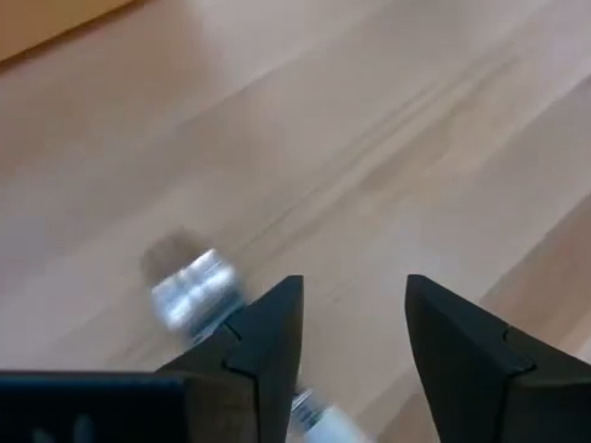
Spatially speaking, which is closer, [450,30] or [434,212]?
[434,212]

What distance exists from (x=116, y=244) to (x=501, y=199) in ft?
0.534

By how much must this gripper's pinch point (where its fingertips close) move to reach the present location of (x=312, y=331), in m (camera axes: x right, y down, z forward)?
(-0.011, 0.022, 0.043)

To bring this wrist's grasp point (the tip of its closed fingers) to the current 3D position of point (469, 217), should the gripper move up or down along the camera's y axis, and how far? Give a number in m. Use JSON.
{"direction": "up", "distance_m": 0.022}

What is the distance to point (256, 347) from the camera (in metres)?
0.066

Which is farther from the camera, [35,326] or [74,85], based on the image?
[74,85]

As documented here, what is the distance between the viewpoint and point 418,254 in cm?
16.4

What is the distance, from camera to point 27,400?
0.035m

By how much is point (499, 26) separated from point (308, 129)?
122 mm

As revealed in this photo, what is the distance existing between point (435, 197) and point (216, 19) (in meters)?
0.127

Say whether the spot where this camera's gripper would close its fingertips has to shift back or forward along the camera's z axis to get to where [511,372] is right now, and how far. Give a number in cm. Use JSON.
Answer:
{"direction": "back", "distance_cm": 5.2}

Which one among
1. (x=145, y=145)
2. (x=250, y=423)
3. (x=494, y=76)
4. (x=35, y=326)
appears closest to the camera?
(x=250, y=423)

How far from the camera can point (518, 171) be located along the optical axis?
7.07 inches

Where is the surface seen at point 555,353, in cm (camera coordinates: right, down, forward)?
(4.3, 2.2, 6.2)

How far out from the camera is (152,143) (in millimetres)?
165

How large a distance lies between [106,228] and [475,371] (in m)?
0.136

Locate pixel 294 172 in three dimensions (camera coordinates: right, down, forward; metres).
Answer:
(0.000, -0.020, 0.168)

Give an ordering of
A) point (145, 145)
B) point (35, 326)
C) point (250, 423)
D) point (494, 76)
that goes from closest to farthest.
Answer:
point (250, 423) → point (35, 326) → point (145, 145) → point (494, 76)

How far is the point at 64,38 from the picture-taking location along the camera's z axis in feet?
0.567

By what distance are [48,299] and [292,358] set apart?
105mm

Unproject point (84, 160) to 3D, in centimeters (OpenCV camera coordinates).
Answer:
(-8.2, -2.4, 16.0)

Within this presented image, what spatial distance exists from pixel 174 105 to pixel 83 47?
0.149 ft

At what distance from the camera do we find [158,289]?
15.0cm

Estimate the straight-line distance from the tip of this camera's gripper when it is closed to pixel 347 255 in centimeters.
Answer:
5.3

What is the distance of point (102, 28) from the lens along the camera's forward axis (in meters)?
0.176

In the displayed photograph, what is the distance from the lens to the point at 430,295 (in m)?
0.088
